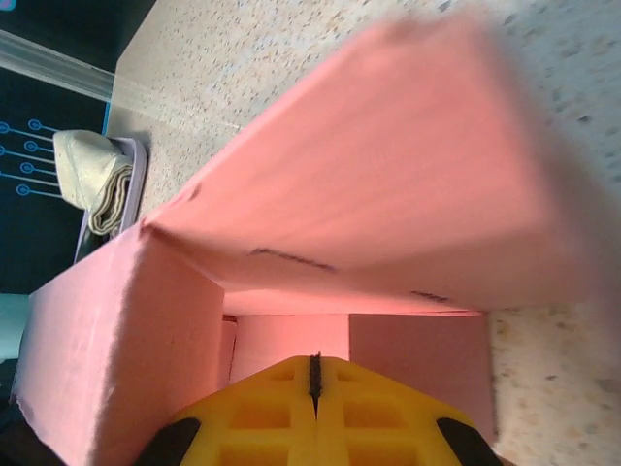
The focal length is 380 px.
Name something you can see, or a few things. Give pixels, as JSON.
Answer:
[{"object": "side wall", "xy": [106, 330]}]

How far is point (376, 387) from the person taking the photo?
7.3 cm

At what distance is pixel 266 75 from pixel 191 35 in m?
0.17

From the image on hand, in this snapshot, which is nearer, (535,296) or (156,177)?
(535,296)

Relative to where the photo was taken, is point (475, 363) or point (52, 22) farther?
point (52, 22)

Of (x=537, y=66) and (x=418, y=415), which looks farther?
(x=537, y=66)

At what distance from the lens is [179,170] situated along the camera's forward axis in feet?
1.08

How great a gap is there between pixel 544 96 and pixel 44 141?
73.3 centimetres

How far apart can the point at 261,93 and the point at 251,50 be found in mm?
43

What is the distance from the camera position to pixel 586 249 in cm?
9.7

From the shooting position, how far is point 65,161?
1.739 feet

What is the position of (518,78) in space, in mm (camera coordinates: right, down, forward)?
(64, -49, 117)

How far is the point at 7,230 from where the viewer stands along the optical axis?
0.58 meters

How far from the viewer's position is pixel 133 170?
388 mm

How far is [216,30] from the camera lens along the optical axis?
313 millimetres

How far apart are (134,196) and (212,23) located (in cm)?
18.7

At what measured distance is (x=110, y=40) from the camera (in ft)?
1.90

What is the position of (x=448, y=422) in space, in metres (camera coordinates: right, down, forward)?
(0.022, 0.030, 0.061)
